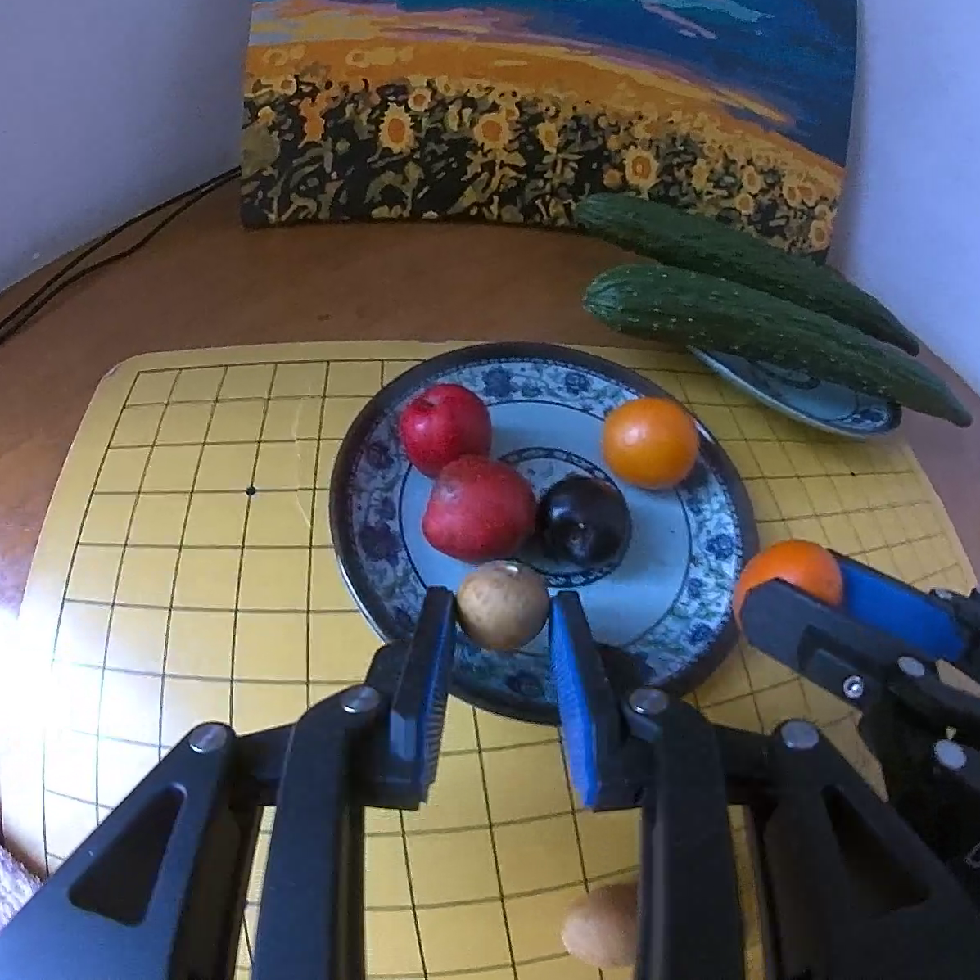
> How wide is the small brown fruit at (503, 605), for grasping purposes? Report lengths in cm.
2.1 cm
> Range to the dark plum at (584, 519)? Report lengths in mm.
144 mm
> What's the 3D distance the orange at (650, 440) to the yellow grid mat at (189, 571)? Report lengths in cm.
15.9 cm
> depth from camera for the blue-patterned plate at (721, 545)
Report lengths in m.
0.168 m
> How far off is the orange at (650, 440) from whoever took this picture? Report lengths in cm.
16.2 cm
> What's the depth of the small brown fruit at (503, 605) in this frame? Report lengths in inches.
4.3 in
